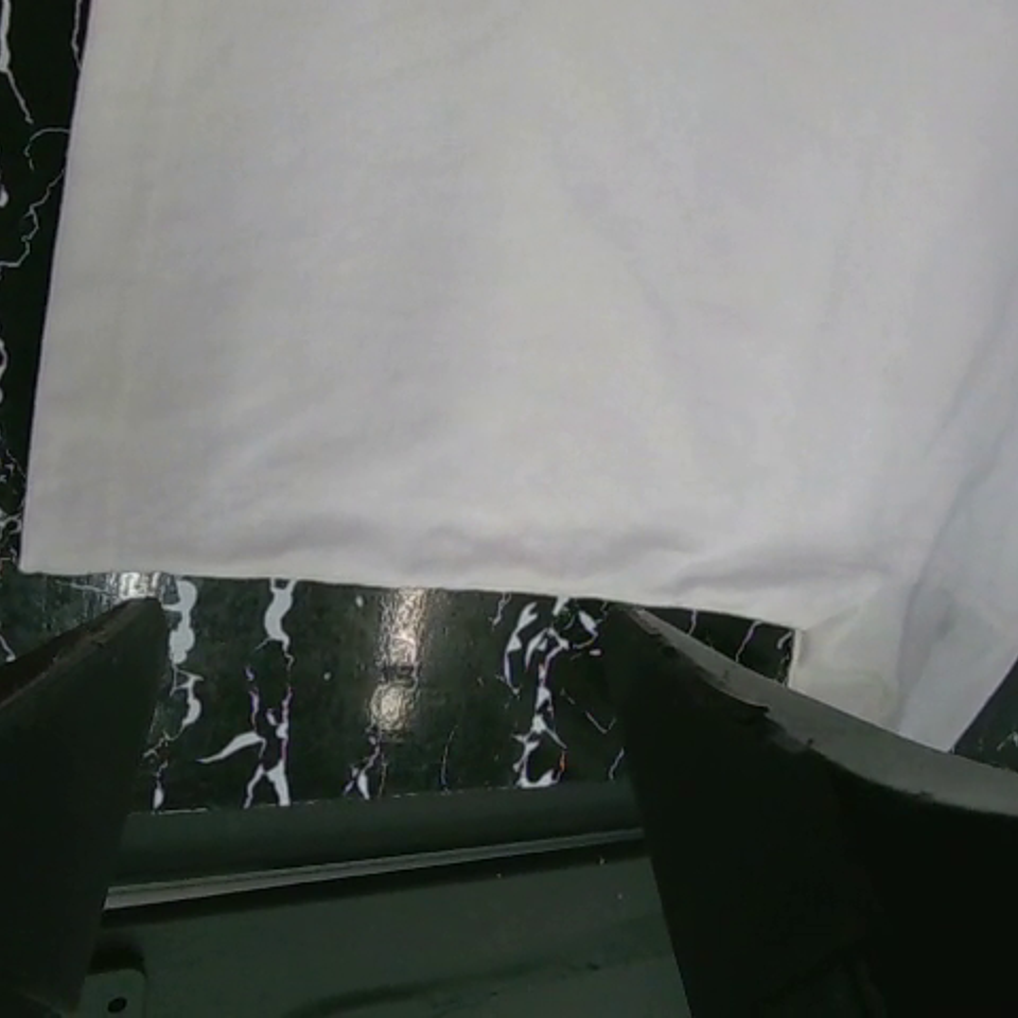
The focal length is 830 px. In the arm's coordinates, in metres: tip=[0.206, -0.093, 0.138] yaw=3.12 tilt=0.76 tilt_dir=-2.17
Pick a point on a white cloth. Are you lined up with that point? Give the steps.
White cloth: pixel (667, 302)
Spot straight below the gripper: (196, 482)
Gap right in the picture ≈ 0.189 m
Gap up in the picture ≈ 0.057 m
Picture right, in the arm's axes = (cos(yaw), sin(yaw)) = (cos(3.12), sin(3.12)) = (-1.000, 0.022)
Picture up, in the arm's axes = (-sin(yaw), cos(yaw)) = (-0.022, -1.000)
Move = gap right × picture right + gap up × picture up = 0.189 × (-1.000, 0.022) + 0.057 × (-0.022, -1.000) = (-0.190, -0.053) m
New position = tip + move = (0.206, -0.093) + (-0.190, -0.053) = (0.016, -0.146) m
Distance to move = √((-0.190)² + (-0.053)²) = 0.197 m
Lined up (within 0.02 m)? 0.197 ≥ 0.02, so no
